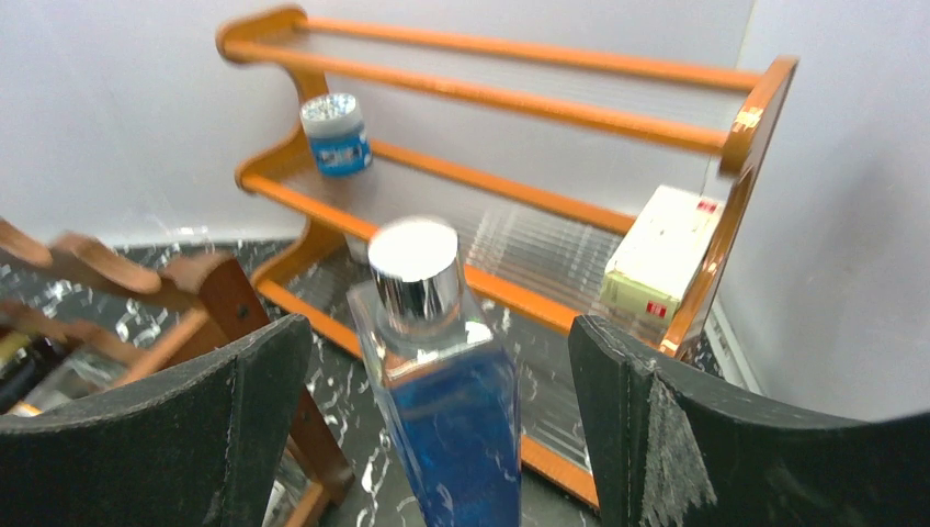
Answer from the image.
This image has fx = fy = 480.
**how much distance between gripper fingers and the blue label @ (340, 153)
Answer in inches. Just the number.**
16.3

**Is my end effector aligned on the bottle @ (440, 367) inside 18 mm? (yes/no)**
no

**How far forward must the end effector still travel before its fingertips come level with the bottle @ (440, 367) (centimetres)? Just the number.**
0.8

